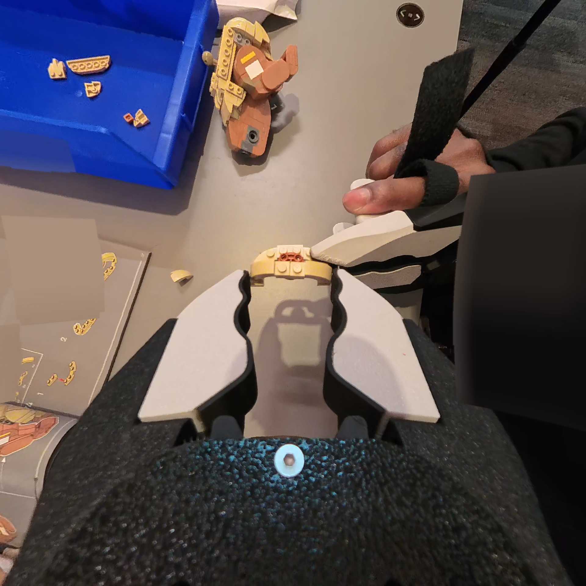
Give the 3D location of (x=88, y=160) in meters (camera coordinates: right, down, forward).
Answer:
(-0.191, -0.123, 0.230)

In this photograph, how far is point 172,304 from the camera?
0.856ft

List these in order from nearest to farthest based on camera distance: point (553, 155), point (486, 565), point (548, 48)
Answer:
point (486, 565)
point (553, 155)
point (548, 48)

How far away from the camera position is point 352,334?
0.084 meters

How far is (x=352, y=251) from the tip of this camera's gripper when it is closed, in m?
0.037

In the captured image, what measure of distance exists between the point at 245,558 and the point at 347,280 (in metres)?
0.096

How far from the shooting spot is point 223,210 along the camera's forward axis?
0.274m

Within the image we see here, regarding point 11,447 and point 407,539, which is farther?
point 11,447

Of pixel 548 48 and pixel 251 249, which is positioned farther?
pixel 548 48

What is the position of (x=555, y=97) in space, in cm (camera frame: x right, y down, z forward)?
(131.9, -98.2, 123.4)

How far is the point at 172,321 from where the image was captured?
91 mm

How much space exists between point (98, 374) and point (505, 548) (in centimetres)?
31.2

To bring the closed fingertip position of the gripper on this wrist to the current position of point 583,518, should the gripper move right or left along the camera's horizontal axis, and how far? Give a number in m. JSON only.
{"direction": "right", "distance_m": 0.219}

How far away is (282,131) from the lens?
28.7cm

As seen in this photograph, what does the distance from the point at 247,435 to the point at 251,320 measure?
0.380ft

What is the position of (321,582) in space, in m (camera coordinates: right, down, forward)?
(0.004, 0.042, 0.036)

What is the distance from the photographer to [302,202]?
0.913 ft

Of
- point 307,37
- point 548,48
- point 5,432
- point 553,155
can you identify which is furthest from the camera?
point 548,48

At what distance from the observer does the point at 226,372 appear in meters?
0.071

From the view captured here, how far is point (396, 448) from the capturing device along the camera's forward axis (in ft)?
0.168

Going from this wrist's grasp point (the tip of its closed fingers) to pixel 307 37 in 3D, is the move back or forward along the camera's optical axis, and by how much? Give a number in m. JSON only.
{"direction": "forward", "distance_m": 0.158}

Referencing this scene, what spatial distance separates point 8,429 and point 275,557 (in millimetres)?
300

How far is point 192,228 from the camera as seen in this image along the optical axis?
0.889 feet

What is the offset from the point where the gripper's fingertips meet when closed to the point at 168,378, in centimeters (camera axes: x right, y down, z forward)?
(-3.4, 3.5, -7.4)

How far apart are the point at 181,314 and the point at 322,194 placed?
0.234 metres

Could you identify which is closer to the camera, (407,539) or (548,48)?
(407,539)

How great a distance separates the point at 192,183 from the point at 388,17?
0.323m
